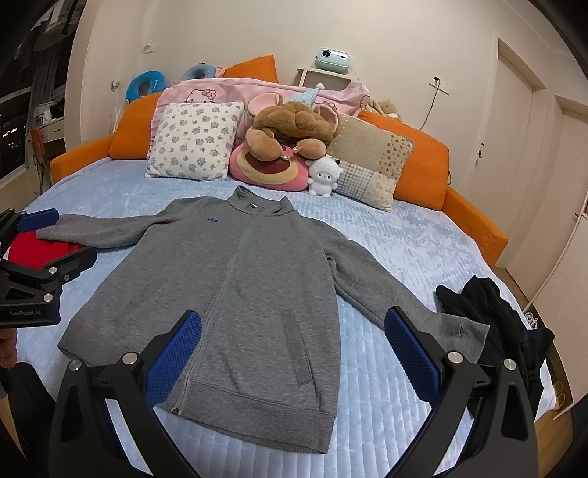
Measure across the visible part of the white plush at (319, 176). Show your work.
Physical size ~ 12.9 cm
Endpoints: (308, 178), (340, 174)
Size in the image = sqrt((340 - 308)**2 + (178 - 174)**2) = 32 px
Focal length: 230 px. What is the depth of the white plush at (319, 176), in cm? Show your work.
Distance from the camera = focal length * physical size / size in the image = 230 * 12.9 / 32 = 92.7 cm
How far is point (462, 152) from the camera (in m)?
1.165
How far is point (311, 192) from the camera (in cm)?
91.8
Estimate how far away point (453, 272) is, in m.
0.602
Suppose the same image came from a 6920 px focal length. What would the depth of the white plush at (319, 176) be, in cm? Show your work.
Distance from the camera = focal length * physical size / size in the image = 6920 * 12.9 / 32 = 2789.6 cm
